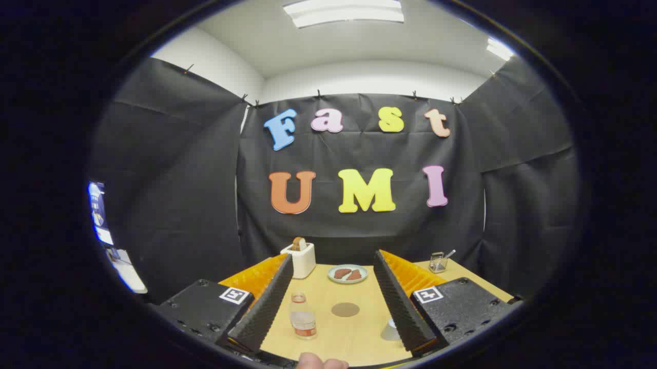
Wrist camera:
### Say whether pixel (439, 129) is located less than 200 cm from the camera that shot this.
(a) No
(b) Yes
(b) Yes

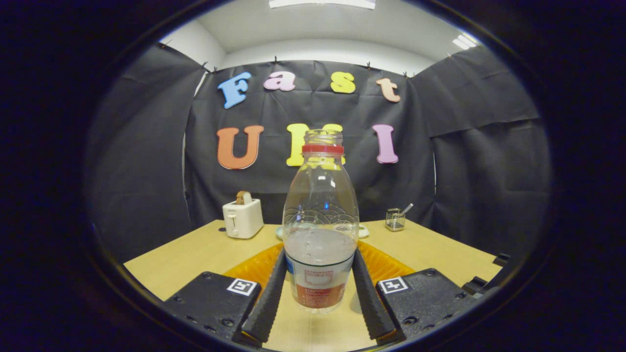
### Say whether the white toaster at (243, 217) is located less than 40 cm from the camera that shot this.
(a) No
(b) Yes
(a) No

